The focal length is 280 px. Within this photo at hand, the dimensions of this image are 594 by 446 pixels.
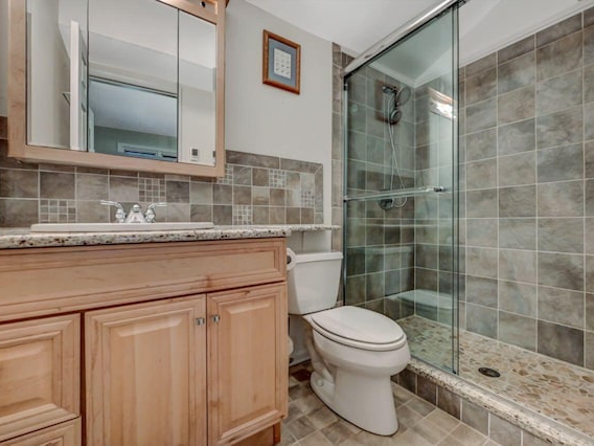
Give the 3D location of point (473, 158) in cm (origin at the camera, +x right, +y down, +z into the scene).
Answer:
(138, -50, 211)

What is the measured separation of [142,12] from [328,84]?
3.80ft

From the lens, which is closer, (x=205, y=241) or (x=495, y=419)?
(x=205, y=241)

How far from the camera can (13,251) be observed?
2.29 feet

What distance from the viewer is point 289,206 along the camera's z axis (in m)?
1.79

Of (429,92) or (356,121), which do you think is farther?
(356,121)

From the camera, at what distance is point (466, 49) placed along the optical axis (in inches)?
81.8

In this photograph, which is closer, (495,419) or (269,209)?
(495,419)

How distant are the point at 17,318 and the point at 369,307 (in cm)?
184

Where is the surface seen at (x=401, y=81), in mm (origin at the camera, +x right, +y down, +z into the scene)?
(726, -983, 1899)

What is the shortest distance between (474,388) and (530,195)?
4.34ft

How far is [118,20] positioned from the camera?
1.29 metres

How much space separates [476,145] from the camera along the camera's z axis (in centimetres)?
209

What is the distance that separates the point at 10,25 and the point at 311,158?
1.46m

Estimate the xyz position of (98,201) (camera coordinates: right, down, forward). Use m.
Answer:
(-0.87, -0.09, 1.25)

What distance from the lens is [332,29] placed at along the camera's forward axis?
1.88m

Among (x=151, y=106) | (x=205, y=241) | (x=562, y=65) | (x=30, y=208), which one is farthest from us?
(x=562, y=65)

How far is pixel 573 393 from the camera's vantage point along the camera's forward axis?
4.39 ft

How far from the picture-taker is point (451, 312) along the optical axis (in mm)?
1507

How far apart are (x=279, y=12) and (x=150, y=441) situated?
2.17 metres

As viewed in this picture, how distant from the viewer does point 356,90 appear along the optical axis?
2059mm

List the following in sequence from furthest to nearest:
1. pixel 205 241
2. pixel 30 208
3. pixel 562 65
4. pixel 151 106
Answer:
pixel 562 65 → pixel 151 106 → pixel 30 208 → pixel 205 241

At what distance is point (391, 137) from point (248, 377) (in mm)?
1791
